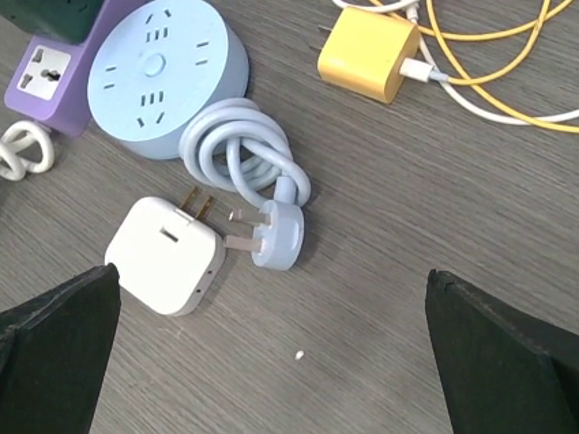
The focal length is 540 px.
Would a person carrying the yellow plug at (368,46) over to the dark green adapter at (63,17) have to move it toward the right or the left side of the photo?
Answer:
Left
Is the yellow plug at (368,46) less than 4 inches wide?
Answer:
Yep
